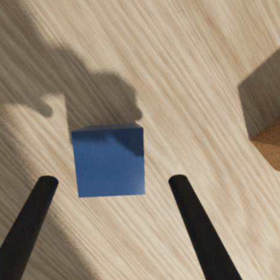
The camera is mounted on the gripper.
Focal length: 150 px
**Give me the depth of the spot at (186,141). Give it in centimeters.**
Somewhere near 18.0 centimeters.

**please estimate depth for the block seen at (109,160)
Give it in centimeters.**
11.7 centimeters.

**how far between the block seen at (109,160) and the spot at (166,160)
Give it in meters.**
It's about 0.084 meters.

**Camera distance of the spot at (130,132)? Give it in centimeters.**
I'd estimate 11.5 centimeters.

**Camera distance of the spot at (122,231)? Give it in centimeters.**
Depth: 19.0 centimeters.

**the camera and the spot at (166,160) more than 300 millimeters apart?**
No.

